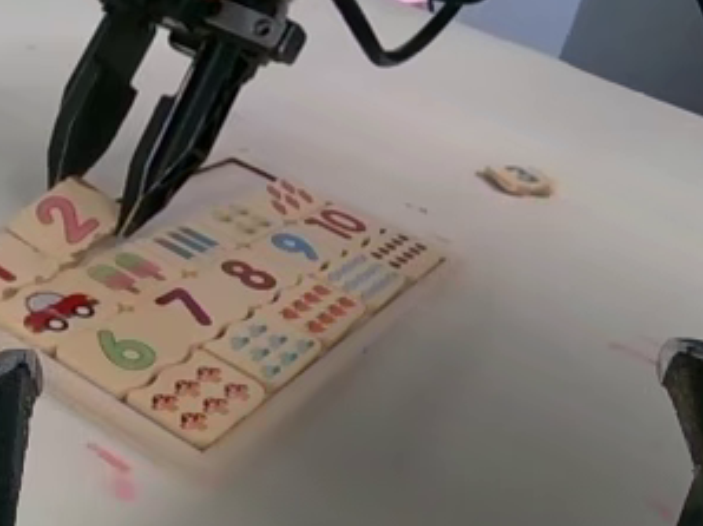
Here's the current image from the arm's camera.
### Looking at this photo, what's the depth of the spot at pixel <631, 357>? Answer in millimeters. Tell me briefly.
In camera coordinates, the spot at pixel <631, 357> has a depth of 377 mm.

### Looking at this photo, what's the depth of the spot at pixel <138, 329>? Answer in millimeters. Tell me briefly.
In camera coordinates, the spot at pixel <138, 329> has a depth of 285 mm.

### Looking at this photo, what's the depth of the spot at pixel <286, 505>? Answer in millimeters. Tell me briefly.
In camera coordinates, the spot at pixel <286, 505> has a depth of 242 mm.

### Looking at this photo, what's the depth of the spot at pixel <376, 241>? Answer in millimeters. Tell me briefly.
In camera coordinates, the spot at pixel <376, 241> has a depth of 392 mm.

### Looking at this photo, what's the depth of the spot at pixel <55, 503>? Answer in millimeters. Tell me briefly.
In camera coordinates, the spot at pixel <55, 503> has a depth of 218 mm.

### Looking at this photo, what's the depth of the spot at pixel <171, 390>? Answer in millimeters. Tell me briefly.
In camera coordinates, the spot at pixel <171, 390> has a depth of 264 mm.

